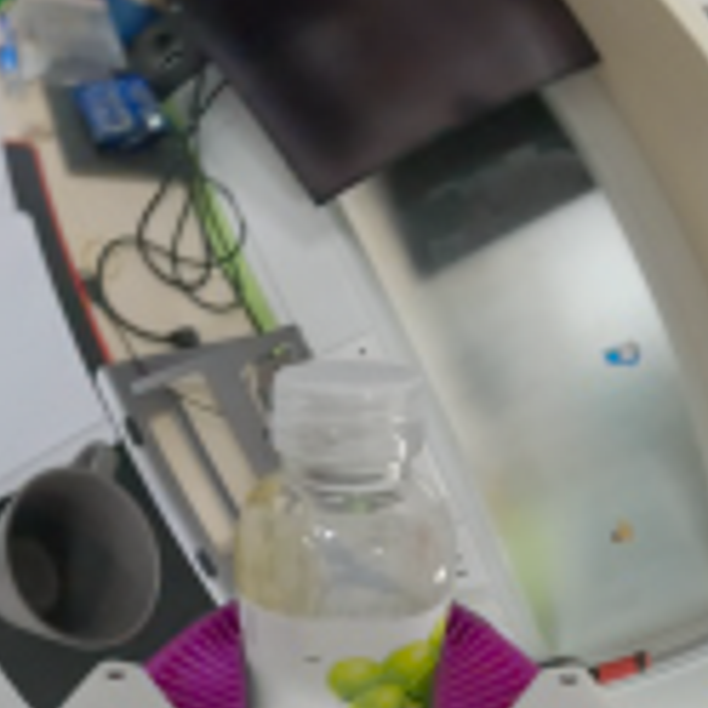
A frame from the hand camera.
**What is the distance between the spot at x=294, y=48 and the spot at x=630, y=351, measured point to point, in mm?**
Approximately 445 millimeters

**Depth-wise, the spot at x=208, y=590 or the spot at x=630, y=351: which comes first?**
The spot at x=208, y=590

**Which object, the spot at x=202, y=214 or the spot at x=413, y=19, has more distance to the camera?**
The spot at x=202, y=214

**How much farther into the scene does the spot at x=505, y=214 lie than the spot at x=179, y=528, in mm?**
Approximately 132 millimeters

